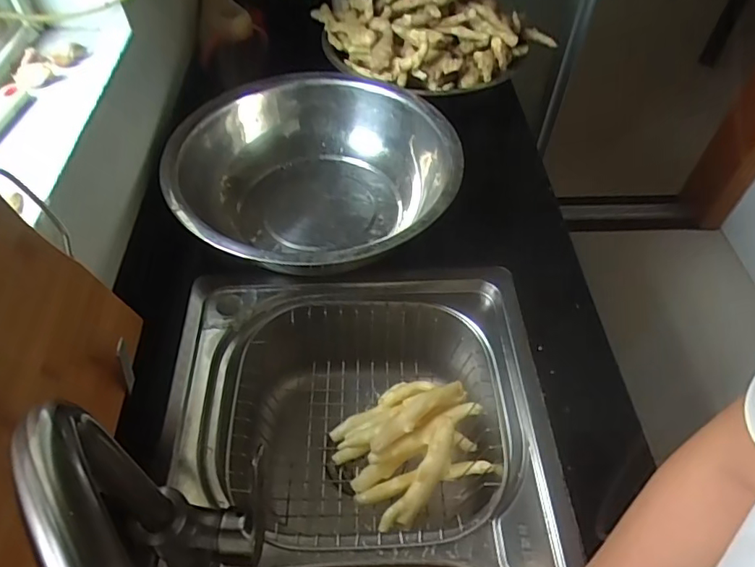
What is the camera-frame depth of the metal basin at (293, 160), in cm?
74.9
